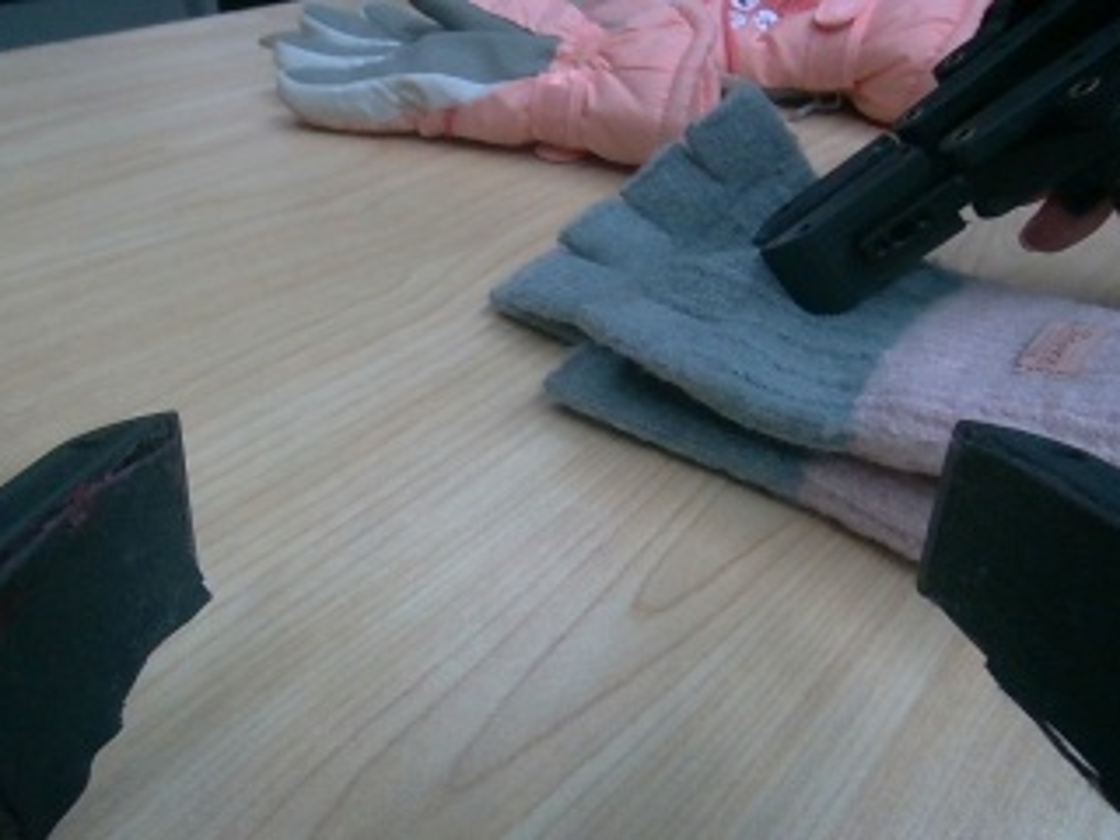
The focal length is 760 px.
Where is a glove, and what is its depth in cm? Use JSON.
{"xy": [498, 71], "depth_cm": 31.1}
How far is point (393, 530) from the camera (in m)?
0.165
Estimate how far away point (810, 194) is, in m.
0.195
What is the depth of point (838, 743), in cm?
13.0
